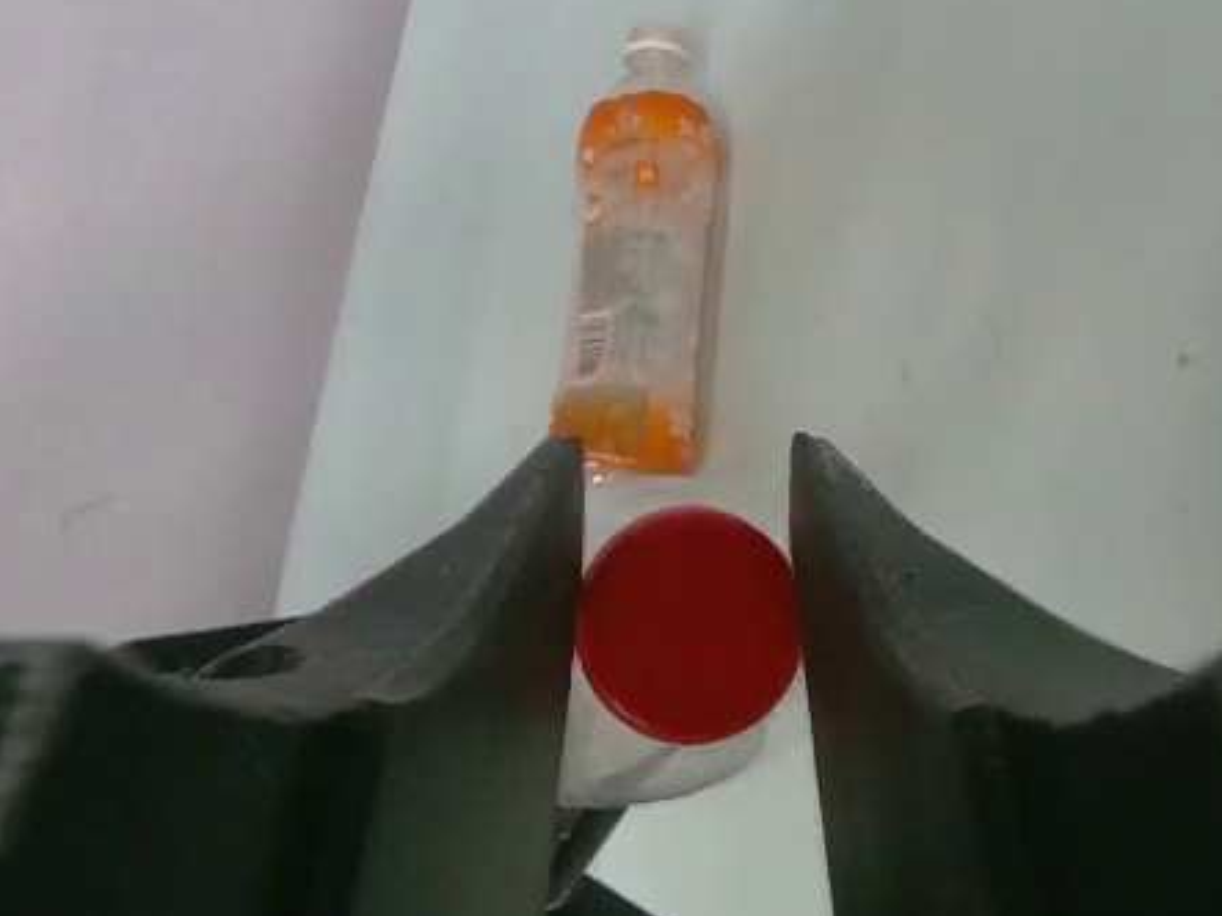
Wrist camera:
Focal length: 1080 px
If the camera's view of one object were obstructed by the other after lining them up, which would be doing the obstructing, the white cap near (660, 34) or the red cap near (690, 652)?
the red cap
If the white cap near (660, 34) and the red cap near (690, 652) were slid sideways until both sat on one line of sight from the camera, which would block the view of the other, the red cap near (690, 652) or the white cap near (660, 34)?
the red cap
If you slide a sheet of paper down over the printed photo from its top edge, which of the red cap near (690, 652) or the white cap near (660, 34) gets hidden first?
the white cap
